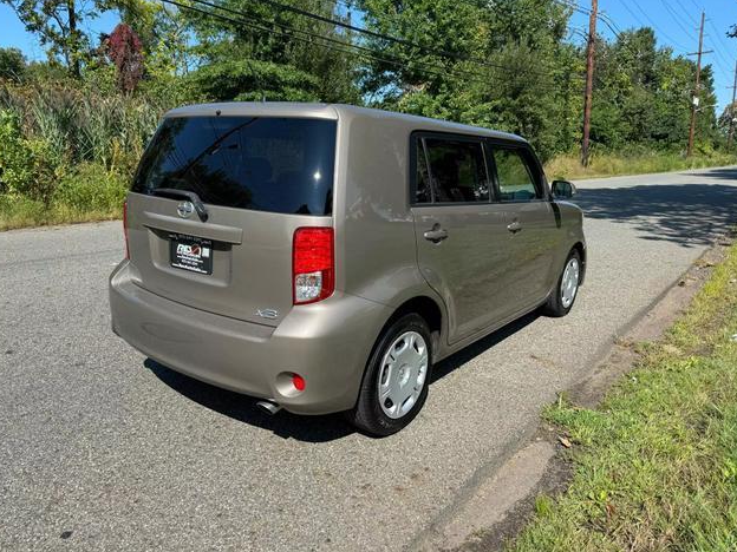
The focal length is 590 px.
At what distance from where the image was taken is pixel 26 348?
14.4ft

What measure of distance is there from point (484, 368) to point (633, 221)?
403 inches

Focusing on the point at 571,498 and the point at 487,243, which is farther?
the point at 487,243

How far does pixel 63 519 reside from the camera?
2.54 m

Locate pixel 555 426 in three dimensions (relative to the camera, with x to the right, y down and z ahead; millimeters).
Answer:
(1137, 916, 3599)

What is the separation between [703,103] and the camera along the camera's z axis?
259 ft

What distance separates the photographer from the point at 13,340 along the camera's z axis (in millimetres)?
4544

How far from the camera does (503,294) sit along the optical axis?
446 cm

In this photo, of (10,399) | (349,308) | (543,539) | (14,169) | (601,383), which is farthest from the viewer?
(14,169)

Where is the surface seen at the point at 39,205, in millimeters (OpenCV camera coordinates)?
(-5840, -1247, 10470)

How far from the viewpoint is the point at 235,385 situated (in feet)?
9.78

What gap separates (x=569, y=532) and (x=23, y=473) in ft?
8.37

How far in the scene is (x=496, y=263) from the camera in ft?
13.9

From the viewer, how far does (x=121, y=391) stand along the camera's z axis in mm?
3769

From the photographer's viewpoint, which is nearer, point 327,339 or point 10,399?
point 327,339

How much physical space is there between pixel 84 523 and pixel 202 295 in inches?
46.4

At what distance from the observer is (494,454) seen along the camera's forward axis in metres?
3.26

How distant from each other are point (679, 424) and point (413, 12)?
96.3 feet

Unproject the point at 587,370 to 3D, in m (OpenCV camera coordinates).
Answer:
(1.69, 0.73, 4.56)

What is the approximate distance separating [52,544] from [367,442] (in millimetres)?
1589

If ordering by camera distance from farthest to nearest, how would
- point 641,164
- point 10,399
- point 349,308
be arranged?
point 641,164 > point 10,399 > point 349,308

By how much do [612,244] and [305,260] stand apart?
8.58 meters

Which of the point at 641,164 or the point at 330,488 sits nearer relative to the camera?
the point at 330,488
